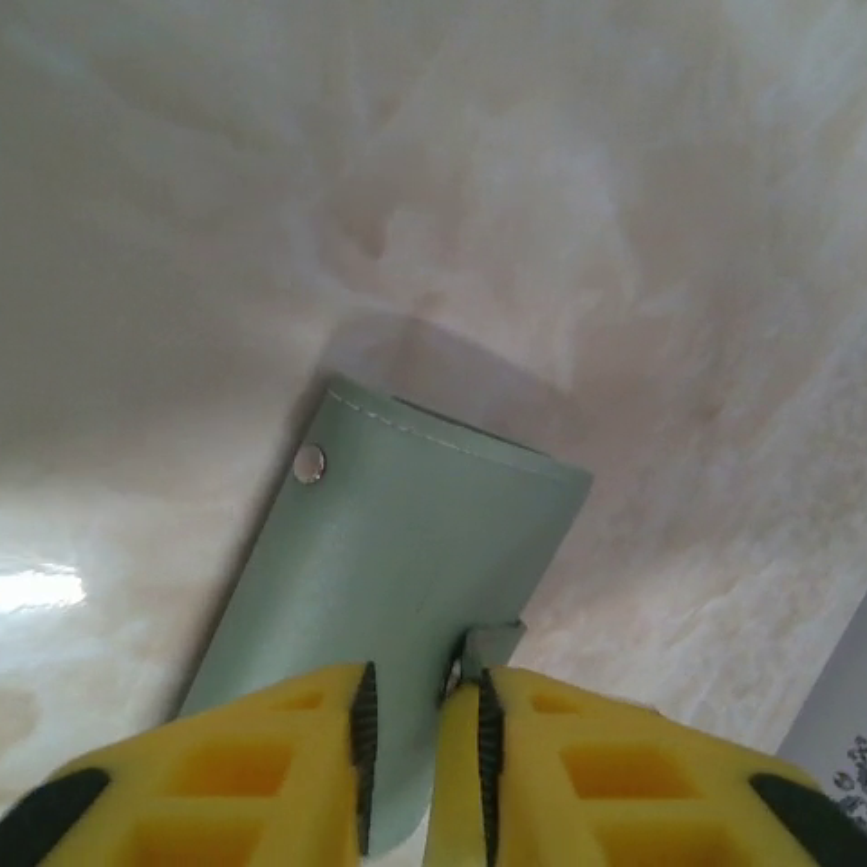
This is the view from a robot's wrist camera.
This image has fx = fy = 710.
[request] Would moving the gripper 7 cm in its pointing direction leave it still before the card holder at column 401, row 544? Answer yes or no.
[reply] no
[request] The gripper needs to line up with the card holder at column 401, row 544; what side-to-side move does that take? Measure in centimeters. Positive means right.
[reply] -0.5
